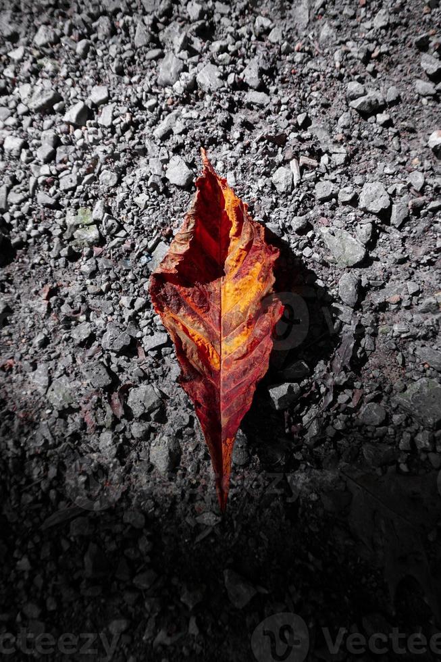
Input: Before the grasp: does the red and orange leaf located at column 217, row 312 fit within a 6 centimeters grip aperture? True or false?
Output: True
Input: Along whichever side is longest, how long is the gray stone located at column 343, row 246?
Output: Approx. 2.0 centimeters
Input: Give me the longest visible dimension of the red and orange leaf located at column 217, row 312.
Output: Approx. 12.2 centimeters
